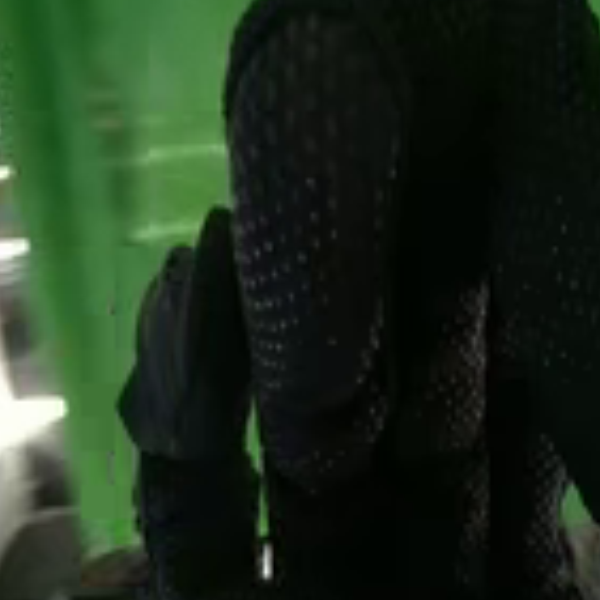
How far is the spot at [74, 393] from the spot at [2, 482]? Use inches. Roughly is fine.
Best guess: 102 in.
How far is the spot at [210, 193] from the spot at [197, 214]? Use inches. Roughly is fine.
Best guess: 2 in.
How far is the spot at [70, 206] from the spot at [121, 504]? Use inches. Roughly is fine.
Best guess: 19 in.
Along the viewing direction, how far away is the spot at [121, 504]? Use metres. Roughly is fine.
The spot at [121, 504] sits about 1.41 m away.
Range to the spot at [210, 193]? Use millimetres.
Somewhere near 1231 mm.
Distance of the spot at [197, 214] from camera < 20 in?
No.
